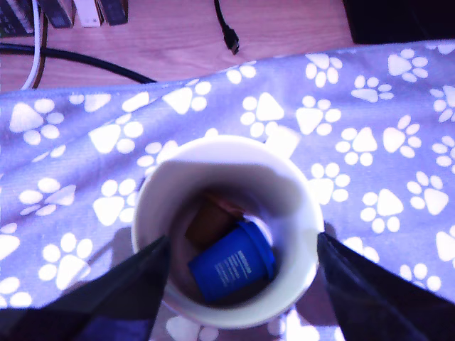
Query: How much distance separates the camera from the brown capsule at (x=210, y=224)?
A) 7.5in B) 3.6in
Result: A) 7.5in
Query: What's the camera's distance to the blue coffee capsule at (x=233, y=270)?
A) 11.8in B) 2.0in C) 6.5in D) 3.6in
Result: C) 6.5in
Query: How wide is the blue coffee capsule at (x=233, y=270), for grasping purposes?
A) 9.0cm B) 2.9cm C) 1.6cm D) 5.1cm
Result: B) 2.9cm
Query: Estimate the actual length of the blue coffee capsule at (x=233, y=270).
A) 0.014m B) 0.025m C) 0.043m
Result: C) 0.043m
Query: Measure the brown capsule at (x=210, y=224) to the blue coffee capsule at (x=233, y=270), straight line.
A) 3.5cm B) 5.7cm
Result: A) 3.5cm
